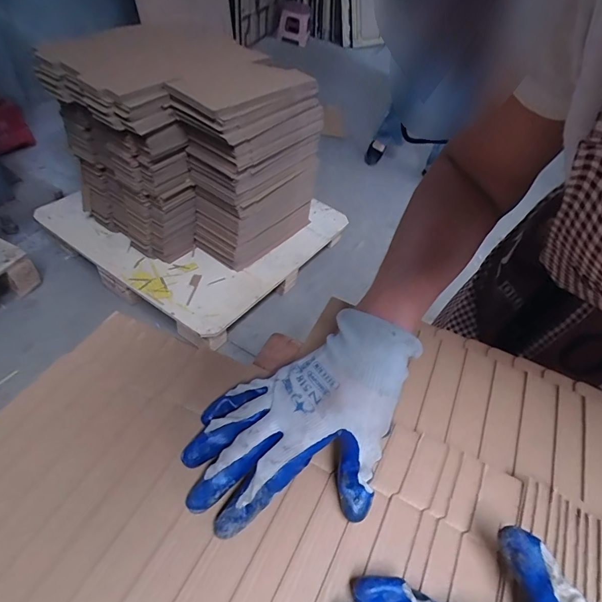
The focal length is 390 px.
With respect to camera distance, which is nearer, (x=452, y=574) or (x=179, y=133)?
(x=452, y=574)

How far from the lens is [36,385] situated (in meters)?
0.332

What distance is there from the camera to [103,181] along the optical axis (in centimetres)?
123.9

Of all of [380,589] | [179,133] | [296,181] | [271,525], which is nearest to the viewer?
[380,589]

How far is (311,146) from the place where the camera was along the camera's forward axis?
1.385 m

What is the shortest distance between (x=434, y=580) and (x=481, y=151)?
0.327m

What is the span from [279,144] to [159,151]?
363 mm

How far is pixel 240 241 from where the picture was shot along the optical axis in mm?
1278

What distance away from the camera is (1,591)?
0.744 feet

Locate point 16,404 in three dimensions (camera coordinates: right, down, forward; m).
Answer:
(-0.233, 0.085, 0.318)

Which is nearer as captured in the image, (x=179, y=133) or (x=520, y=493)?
(x=520, y=493)

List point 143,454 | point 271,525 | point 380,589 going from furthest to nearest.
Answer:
point 143,454 > point 271,525 > point 380,589

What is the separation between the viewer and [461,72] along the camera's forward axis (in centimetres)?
198.3

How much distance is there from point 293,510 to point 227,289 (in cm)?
106.0

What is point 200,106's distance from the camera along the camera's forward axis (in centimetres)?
99.8

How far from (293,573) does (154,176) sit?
1103 mm

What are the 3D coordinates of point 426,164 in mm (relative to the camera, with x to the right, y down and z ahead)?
(756, -816, 2344)

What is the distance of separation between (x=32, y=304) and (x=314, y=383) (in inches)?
50.96

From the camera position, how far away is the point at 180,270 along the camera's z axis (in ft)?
4.323

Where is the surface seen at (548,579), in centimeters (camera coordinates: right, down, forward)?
(14.3, 16.1, 21.0)

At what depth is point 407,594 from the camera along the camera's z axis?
220 millimetres

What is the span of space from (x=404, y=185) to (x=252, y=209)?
1.327 metres

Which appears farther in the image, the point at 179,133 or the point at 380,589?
the point at 179,133
